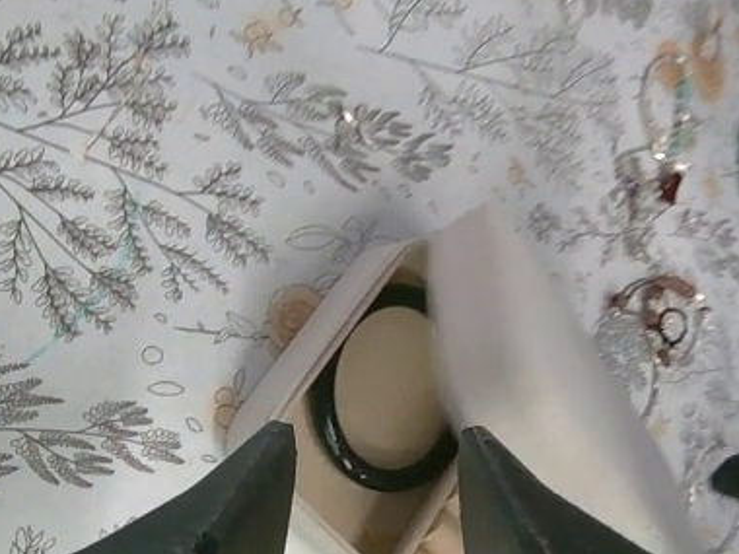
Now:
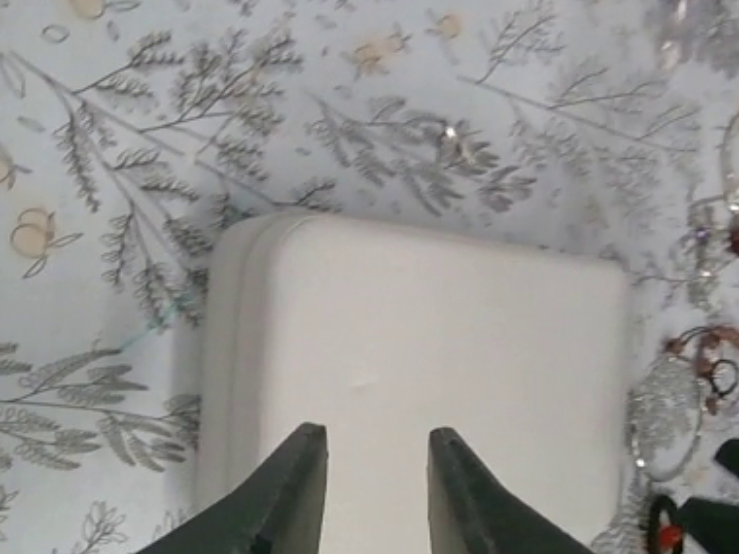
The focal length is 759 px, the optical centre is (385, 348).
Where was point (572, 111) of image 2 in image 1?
[482, 73]
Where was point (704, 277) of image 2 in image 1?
[640, 228]
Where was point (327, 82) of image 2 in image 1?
[218, 63]
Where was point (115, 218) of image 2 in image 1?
[4, 224]
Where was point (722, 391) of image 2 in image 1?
[672, 341]
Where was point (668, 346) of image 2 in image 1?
[612, 302]
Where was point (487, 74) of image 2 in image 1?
[388, 42]
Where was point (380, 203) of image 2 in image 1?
[291, 183]
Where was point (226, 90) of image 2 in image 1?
[109, 80]
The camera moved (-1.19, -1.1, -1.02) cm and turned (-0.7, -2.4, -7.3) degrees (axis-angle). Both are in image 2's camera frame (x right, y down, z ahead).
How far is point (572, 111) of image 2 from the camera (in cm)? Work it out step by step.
In image 1: (482, 73)
Lens distortion: small
Corrected for the turn = (482, 73) rotated by (0.7, 2.4, 7.3) degrees = (550, 77)
Shift in y = 77 - 111 = -34 px
Pixels from centre = 77 - 348 = -271 px
Depth = (focal length * move down - pixels from centre * move ahead) / shift = (759 * (-1.1) - (-271) * (-1.02)) / (-34) = (-834.9 - 276.42) / (-34) = -1111.32 / (-34) = 32.7 cm
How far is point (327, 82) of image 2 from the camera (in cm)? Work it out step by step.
In image 1: (218, 63)
Lens distortion: small
Corrected for the turn = (218, 63) rotated by (0.7, 2.4, 7.3) degrees = (288, 38)
Shift in y = 38 - 82 = -44 px
Pixels from centre = 38 - 348 = -310 px
Depth = (focal length * move down - pixels from centre * move ahead) / shift = (759 * (-1.1) - (-310) * (-1.02)) / (-44) = (-834.9 - 316.2) / (-44) = -1151.1 / (-44) = 26.2 cm
